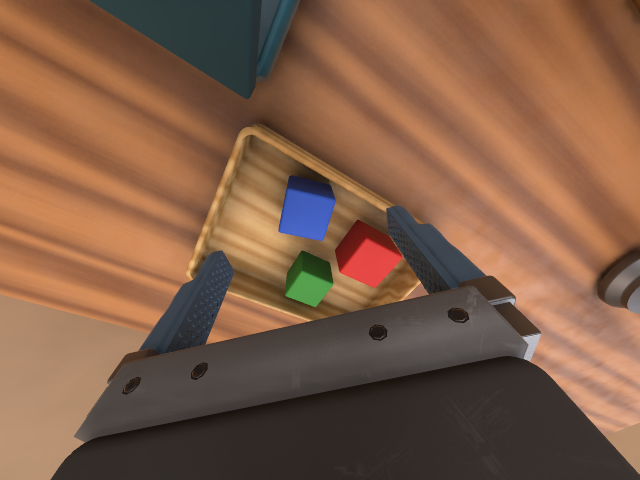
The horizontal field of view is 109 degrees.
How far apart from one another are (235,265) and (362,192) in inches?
5.36

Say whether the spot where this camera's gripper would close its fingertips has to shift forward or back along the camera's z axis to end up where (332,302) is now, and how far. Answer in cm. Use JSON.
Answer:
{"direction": "forward", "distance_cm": 9.4}

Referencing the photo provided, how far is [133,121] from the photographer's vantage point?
0.15 metres

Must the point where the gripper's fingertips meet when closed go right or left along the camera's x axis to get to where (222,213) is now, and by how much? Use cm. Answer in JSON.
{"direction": "left", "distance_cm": 7.0}

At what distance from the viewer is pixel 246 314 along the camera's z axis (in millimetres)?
255

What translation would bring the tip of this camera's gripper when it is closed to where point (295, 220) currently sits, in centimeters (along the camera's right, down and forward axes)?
(-0.7, -1.5, 0.3)

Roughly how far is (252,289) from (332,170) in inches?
4.97

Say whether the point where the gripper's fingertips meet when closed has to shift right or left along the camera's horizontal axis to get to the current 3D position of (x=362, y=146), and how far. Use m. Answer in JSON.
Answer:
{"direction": "right", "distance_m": 0.042}

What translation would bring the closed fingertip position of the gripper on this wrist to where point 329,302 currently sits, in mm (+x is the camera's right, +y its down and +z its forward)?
(20, 67, 93)

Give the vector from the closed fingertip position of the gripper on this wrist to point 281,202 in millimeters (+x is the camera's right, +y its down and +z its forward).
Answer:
(-22, -32, 32)

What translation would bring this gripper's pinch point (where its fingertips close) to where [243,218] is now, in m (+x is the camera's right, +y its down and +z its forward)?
(-0.055, -0.019, 0.037)

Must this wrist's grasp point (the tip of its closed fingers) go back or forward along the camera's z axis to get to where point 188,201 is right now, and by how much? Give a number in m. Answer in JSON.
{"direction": "forward", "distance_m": 0.030}

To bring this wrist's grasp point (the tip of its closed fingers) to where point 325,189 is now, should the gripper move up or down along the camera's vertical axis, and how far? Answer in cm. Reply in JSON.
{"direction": "up", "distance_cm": 3.8}

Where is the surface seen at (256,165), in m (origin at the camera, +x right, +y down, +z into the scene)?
(-0.047, -0.056, 0.170)

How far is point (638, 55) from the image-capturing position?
153 millimetres

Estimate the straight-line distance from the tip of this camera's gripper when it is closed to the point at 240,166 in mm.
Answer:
75

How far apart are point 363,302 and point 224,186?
0.18m

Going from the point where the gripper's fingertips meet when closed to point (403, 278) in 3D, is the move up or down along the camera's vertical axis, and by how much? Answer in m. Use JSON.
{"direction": "down", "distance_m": 0.036}

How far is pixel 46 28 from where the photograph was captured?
0.422 ft

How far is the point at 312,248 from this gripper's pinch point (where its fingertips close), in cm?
5.7
